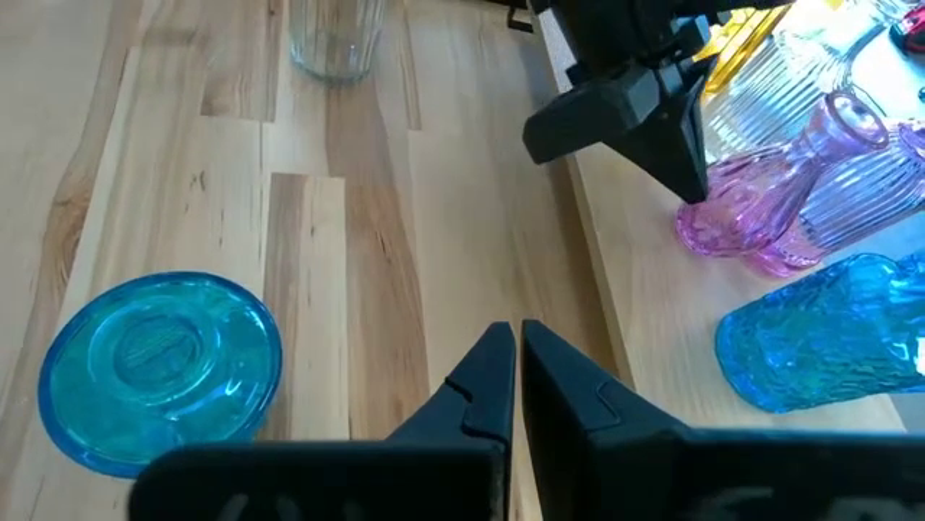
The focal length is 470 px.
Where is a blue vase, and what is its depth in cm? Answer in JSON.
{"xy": [820, 345], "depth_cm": 22.9}
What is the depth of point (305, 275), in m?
0.27
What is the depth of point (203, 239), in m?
0.26
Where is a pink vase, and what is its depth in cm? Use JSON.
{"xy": [762, 181], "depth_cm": 27.1}
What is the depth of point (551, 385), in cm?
7.3
